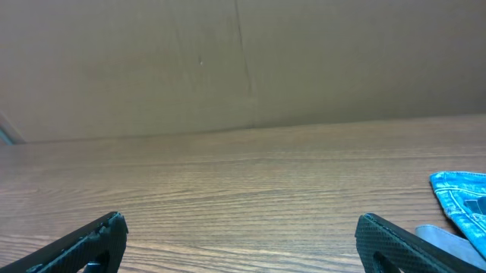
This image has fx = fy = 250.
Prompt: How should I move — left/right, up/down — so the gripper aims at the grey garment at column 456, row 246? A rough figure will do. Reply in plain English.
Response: Aligning the claw with the grey garment in the tool frame takes 8 inches to the right and 5 inches down.

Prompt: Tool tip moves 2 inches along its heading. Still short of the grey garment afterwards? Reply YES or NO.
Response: YES

